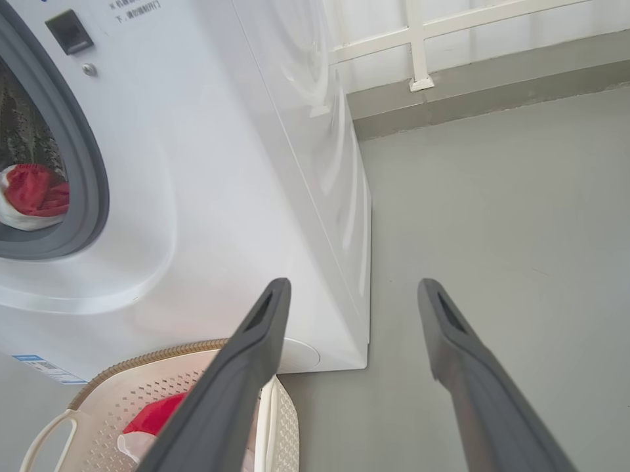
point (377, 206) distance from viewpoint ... 78.9 centimeters
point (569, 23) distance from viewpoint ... 99.4 centimeters
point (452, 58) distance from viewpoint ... 111.5 centimeters
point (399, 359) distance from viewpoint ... 47.5 centimeters
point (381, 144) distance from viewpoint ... 102.7 centimeters
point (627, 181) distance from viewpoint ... 58.8 centimeters
